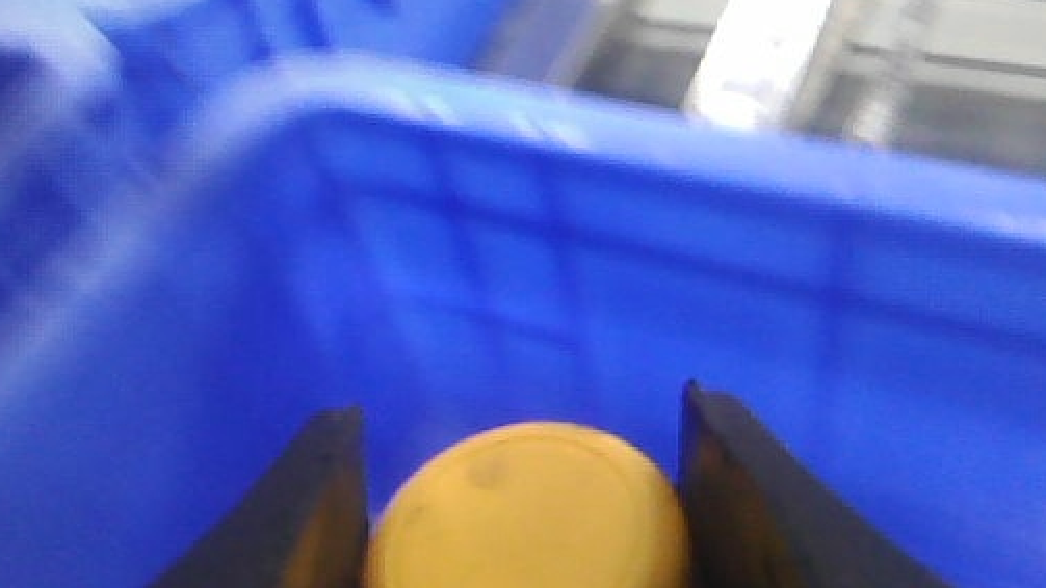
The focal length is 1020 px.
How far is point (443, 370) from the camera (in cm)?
32.1
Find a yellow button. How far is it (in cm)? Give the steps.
Pixel: (525, 582)
Opposite edges: (364, 572), (689, 572)
Size in the image = 689 - 364 = 325 px
Actual size ≈ 3.1 cm
Distance from the camera = focal length × actual size / size in the image = 1020 × 3.1 / 325 = 9.7 cm
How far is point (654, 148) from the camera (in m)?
0.215
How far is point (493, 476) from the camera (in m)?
0.104
